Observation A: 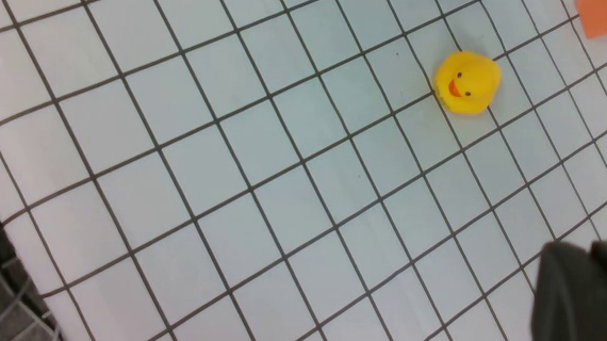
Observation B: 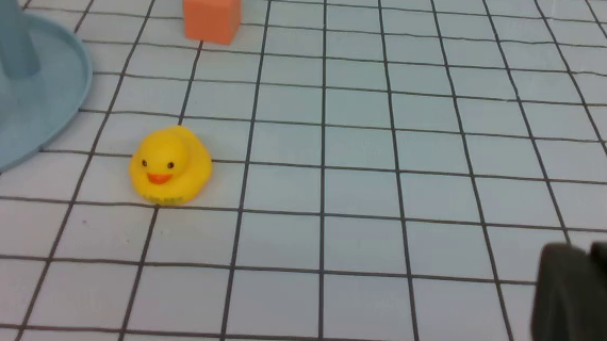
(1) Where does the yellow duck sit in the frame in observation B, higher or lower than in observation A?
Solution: Lower.
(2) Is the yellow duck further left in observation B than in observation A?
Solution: Yes.
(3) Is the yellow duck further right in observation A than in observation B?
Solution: Yes.
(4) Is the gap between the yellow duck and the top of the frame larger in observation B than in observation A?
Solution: Yes.
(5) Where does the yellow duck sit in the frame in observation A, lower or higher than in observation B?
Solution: Higher.
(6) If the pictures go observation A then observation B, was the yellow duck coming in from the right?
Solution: Yes.
